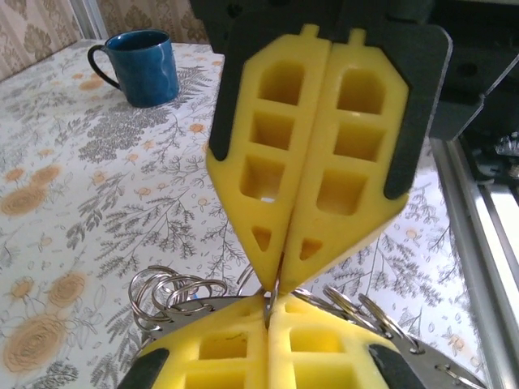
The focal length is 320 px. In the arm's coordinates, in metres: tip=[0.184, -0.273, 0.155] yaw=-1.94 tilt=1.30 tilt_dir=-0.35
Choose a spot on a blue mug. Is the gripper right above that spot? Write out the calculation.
Blue mug: pixel (139, 54)
Spot straight below the gripper: (268, 310)
Offset right in the picture ≈ -0.164 m
Offset up in the picture ≈ 0.379 m
Picture right, in the arm's axes = (cos(yaw), sin(yaw)) = (cos(-1.94), sin(-1.94)) = (-0.361, -0.933)
Picture up, in the arm's axes = (-sin(yaw), cos(yaw)) = (0.933, -0.361)
Move = offset right × picture right + offset up × picture up = -0.164 × (-0.361, -0.933) + 0.379 × (0.933, -0.361) = (0.413, 0.016) m
Target = tip + move = (0.184, -0.273) + (0.413, 0.016) = (0.597, -0.257) m
Distance to move = √(0.413² + 0.016²) = 0.413 m
Lined up (within 0.02 m)? 0.413 ≥ 0.02, so no
